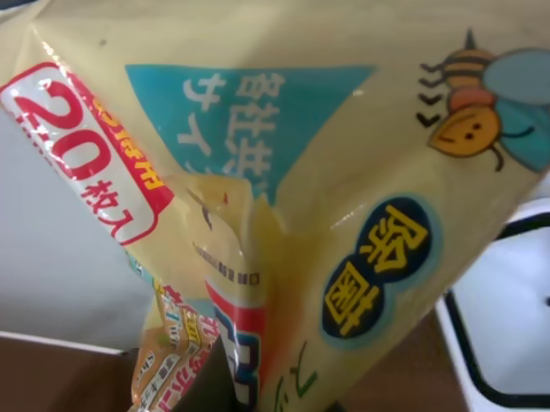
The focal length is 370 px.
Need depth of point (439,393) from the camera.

Roughly 26.7 centimeters from the viewpoint.

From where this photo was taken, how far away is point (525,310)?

Depth: 17.9 centimeters.

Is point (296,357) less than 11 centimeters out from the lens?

yes

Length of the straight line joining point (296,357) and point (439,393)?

It comes to 25.6 centimeters.

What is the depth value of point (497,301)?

Somewhere near 18.7 centimeters.

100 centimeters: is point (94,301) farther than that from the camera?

no

